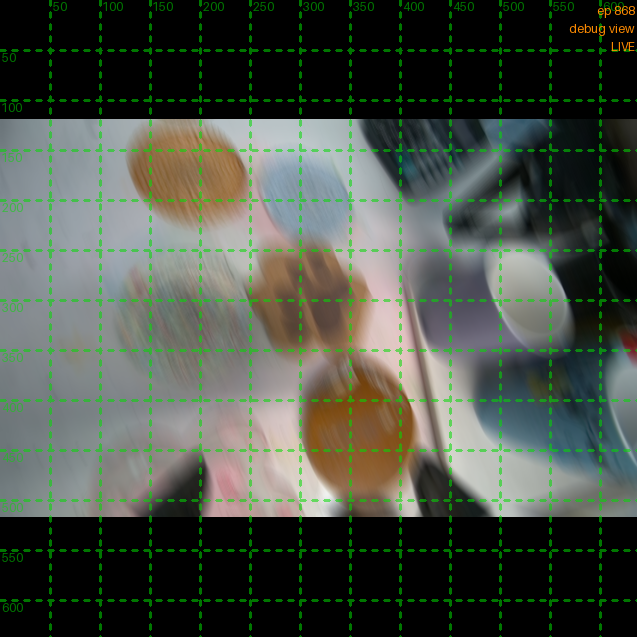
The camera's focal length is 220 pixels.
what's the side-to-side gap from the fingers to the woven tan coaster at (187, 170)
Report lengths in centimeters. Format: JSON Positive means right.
{"right_cm": -11.8}
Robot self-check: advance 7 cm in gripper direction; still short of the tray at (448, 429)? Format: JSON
{"answer": true}
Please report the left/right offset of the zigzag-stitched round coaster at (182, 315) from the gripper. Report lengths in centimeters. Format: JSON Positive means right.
{"right_cm": -10.7}
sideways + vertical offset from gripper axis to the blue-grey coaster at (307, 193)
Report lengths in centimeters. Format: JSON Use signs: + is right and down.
{"right_cm": 0.0, "down_cm": -10.9}
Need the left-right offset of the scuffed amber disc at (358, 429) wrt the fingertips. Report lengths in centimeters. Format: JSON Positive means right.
{"right_cm": 4.5}
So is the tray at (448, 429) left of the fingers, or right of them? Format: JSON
{"answer": "right"}
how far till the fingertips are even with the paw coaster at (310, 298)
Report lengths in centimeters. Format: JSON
{"answer_cm": 15.5}
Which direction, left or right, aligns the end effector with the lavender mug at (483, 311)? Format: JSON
{"answer": "right"}
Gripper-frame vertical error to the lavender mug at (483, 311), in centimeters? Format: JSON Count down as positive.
{"down_cm": -2.0}
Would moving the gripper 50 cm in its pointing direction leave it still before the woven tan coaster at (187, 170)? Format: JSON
{"answer": false}
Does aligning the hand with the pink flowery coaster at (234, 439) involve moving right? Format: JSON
{"answer": false}
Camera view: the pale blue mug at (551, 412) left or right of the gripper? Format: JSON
{"answer": "right"}
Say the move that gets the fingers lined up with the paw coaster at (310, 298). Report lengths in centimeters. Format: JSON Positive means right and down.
{"right_cm": 0.2, "down_cm": -1.7}
